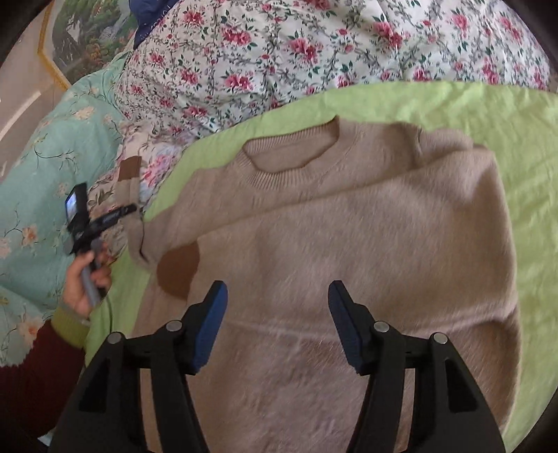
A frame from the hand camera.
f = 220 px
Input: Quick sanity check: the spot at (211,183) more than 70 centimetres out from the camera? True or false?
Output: false
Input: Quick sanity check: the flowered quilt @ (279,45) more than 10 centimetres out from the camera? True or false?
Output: true
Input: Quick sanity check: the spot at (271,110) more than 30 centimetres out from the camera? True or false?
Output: true
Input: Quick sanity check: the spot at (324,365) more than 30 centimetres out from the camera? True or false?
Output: false
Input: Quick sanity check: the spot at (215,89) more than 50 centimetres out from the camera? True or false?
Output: false
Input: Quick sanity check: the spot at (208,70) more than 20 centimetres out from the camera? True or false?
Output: true
